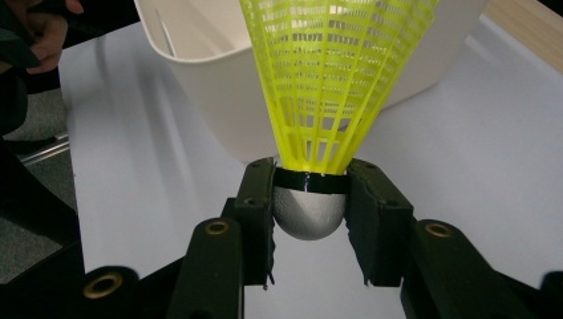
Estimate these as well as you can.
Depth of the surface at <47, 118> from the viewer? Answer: Maybe 48.5 in.
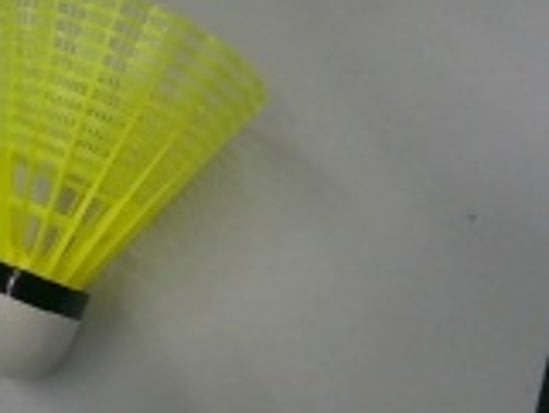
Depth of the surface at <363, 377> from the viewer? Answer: Maybe 6.7 in.
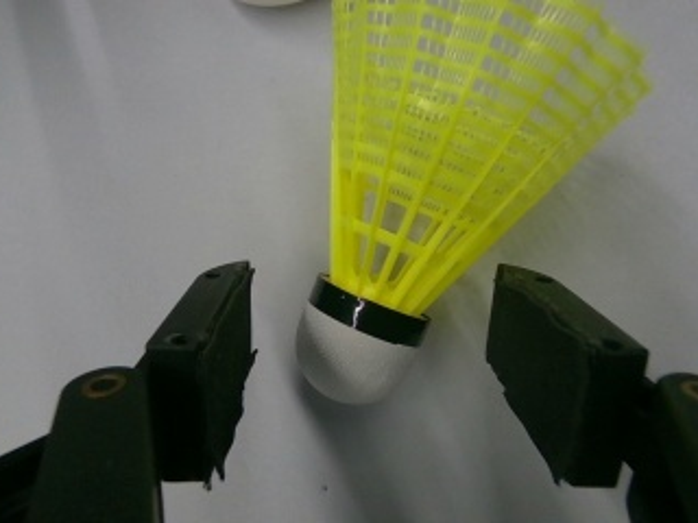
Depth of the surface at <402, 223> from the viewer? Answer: Maybe 3.5 in.
